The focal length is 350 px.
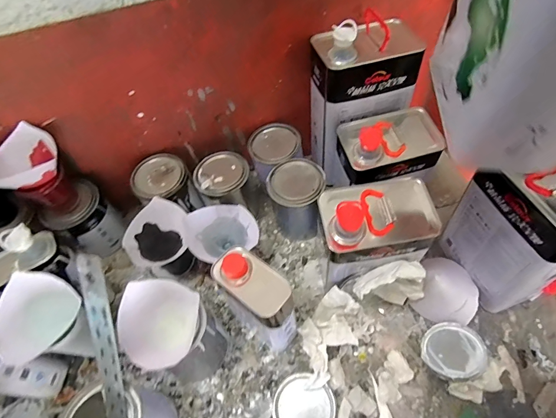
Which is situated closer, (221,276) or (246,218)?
(221,276)

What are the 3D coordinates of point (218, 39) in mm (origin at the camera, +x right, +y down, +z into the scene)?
(-96, -275, 570)

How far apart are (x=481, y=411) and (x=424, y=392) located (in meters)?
0.085

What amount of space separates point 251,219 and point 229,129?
205mm

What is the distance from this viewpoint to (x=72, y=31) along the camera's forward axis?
0.500 metres

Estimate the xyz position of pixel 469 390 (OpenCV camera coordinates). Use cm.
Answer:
(28.9, 27.4, 50.7)

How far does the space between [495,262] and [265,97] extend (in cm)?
49.3

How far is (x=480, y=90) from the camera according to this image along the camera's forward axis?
276 millimetres

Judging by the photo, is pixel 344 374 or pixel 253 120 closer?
pixel 344 374

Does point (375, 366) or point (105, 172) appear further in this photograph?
point (105, 172)

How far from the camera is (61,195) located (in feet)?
2.064

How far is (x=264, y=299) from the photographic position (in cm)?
46.4

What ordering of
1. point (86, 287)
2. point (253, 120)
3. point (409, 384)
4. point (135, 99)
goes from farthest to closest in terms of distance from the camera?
1. point (253, 120)
2. point (135, 99)
3. point (409, 384)
4. point (86, 287)

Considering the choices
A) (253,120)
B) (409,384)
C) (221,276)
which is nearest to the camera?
(221,276)

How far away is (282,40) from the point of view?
1.949 ft

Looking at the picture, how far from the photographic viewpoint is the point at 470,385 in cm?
49.9

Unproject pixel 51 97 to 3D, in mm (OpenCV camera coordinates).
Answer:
(-355, -175, 564)

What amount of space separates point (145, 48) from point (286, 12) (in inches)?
8.98

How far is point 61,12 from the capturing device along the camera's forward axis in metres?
0.480

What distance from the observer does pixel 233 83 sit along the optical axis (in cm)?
63.6

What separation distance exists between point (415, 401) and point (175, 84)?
2.122ft

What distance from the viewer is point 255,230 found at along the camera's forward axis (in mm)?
623

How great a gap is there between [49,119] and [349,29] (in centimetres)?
50.8
